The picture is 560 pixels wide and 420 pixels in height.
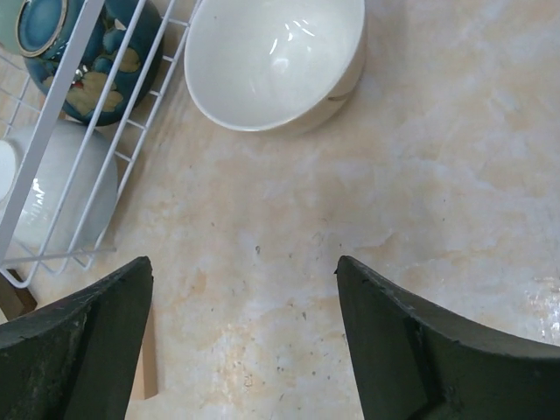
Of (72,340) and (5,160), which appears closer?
(72,340)

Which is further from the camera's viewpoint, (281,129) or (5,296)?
(5,296)

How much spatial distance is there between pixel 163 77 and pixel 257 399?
0.27 meters

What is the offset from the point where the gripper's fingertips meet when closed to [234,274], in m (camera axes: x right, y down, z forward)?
(-0.021, 0.026, 0.132)

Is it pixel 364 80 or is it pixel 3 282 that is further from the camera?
pixel 3 282

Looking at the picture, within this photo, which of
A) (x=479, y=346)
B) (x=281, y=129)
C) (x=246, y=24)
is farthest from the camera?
(x=246, y=24)

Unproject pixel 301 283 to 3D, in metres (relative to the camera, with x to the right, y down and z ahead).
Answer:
(0.014, 0.050, 0.259)

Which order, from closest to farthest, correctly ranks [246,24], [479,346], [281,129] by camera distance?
[479,346]
[281,129]
[246,24]

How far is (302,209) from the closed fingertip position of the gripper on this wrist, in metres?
0.12

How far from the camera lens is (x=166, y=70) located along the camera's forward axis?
33.0cm

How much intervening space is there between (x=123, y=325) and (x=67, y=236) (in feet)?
0.69

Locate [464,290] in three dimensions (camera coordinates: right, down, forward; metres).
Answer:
(0.104, 0.046, 0.219)

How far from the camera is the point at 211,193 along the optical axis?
29.9 centimetres

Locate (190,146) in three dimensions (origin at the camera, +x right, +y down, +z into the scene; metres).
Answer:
(-0.076, -0.053, 0.314)

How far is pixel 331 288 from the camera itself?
25.0 cm

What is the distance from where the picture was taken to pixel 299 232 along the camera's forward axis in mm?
264

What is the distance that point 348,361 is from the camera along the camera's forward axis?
23.9 centimetres

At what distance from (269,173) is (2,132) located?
0.37 meters

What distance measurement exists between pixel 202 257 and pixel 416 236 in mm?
157

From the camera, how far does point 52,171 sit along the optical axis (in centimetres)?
26.8

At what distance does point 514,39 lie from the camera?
0.23 metres

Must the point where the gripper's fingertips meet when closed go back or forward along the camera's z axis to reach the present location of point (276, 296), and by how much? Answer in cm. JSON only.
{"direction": "forward", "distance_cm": 11.6}

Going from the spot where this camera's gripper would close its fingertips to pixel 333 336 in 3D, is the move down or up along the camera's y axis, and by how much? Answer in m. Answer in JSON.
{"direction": "down", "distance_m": 0.060}

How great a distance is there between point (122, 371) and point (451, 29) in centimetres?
25.9

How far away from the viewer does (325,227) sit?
0.844ft

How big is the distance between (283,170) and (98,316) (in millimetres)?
198

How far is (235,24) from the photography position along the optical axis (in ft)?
0.84
